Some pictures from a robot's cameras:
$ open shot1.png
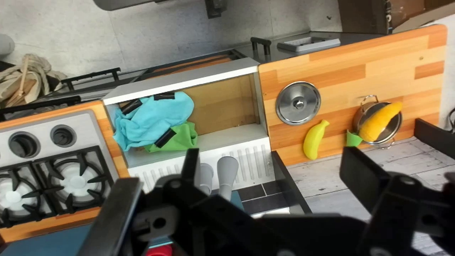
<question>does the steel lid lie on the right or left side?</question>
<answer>Right</answer>
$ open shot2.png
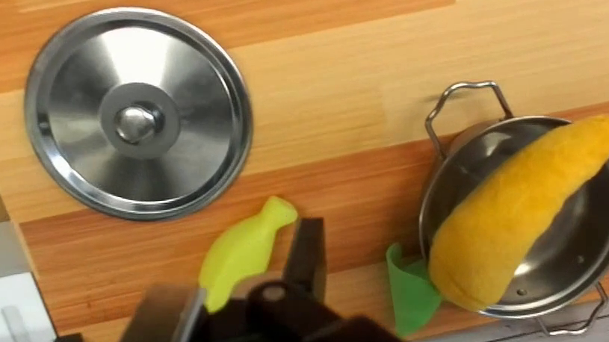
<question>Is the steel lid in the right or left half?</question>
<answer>Left</answer>
